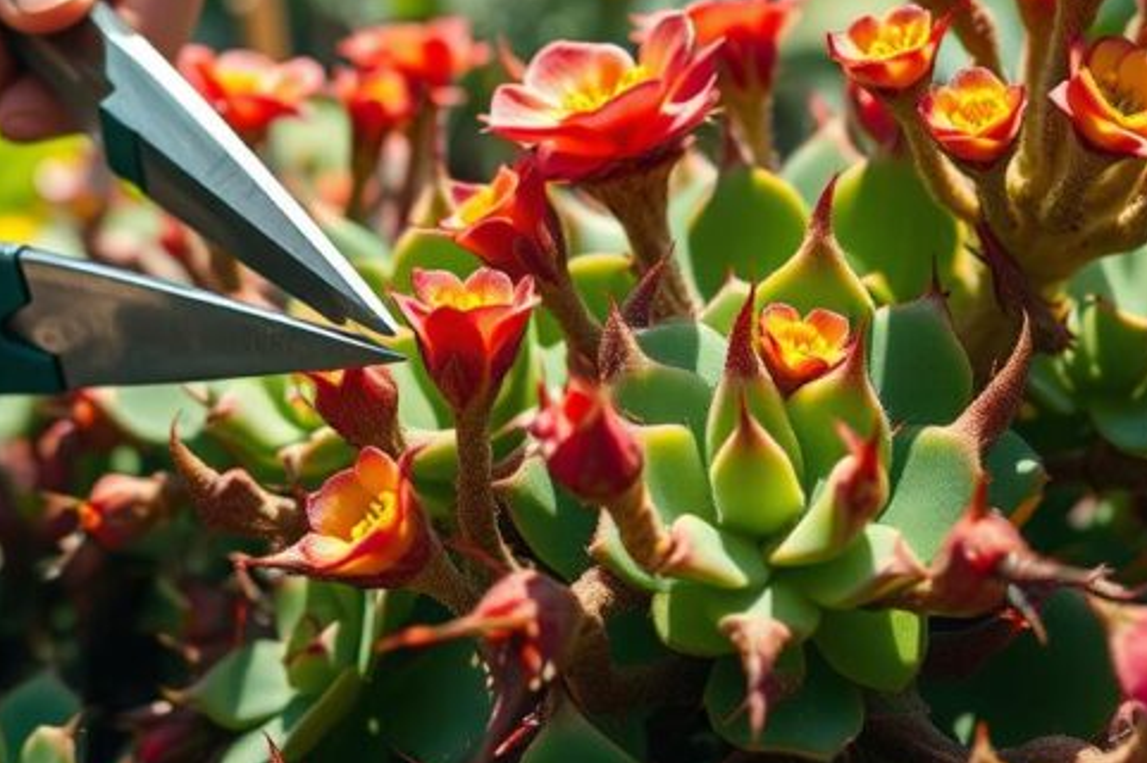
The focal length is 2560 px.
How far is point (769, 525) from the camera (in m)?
0.531
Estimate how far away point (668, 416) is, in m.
0.556
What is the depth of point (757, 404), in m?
0.534
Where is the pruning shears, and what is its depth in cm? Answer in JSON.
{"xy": [98, 299], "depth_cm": 63.2}
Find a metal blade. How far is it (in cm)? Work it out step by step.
Location: (165, 332)
Edges: (20, 311), (394, 361)
Size in the image = √((394 − 20)² + (361 − 311)²) = 377 px
Physical size ≈ 9.3 cm
Distance = focal length × physical size / size in the image = 2560 × 9.3 / 377 = 63.2 cm
